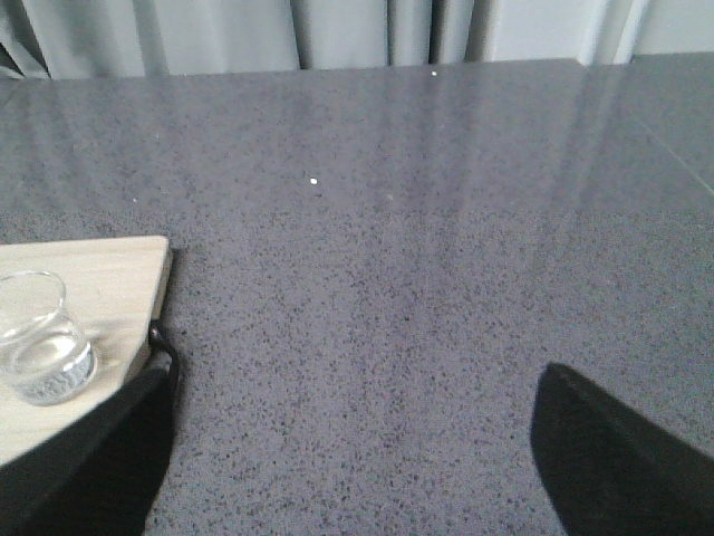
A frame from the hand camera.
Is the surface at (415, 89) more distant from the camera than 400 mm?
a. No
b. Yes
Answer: b
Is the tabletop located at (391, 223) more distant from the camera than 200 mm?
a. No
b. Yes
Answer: b
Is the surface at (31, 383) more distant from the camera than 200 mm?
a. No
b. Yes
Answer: b
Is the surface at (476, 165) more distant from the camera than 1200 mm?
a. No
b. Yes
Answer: a
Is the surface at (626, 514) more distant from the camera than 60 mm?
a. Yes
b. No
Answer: a
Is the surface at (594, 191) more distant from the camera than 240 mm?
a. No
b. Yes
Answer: b
